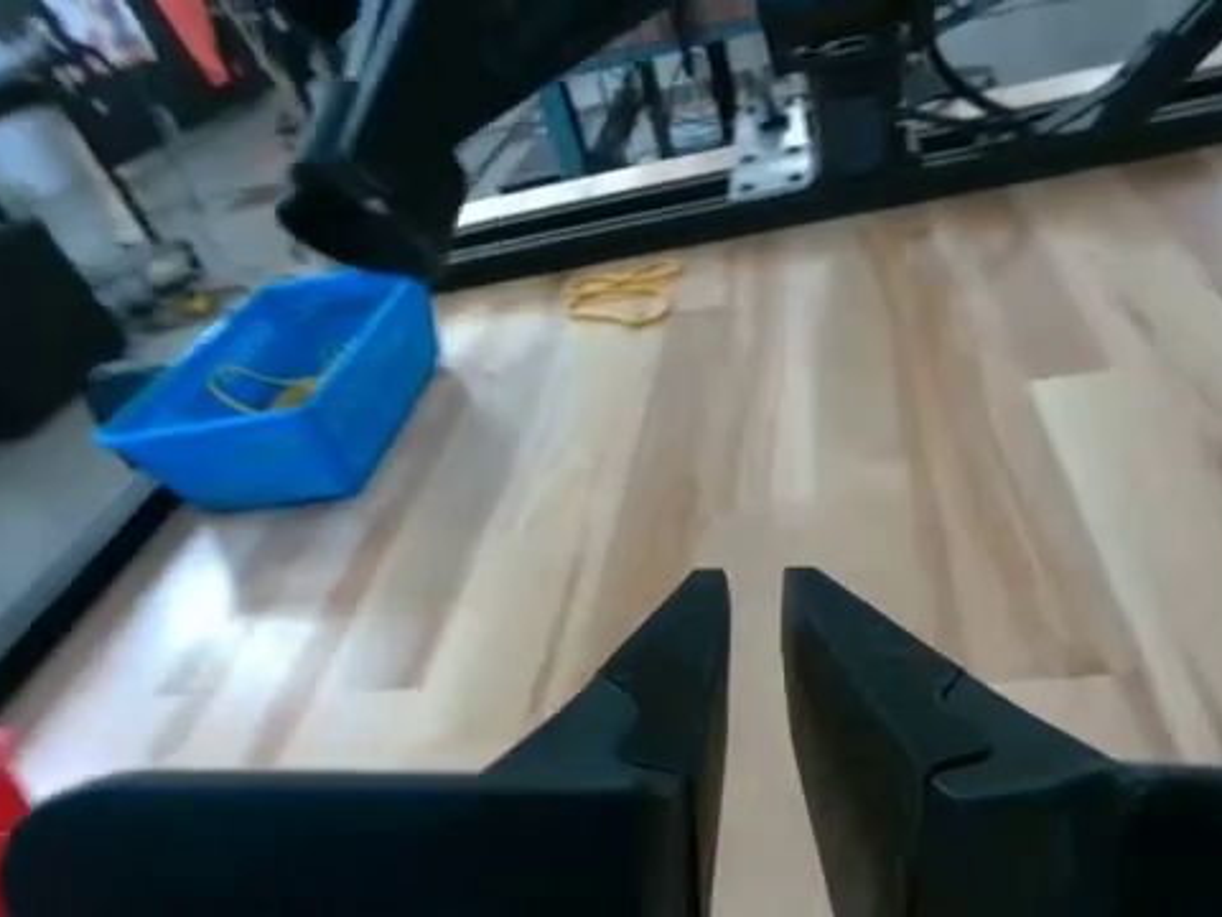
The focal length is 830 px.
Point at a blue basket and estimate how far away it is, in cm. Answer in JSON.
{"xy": [278, 383], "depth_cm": 46.8}
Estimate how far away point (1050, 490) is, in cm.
28.0
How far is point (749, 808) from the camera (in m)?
0.216
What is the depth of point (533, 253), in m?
0.542
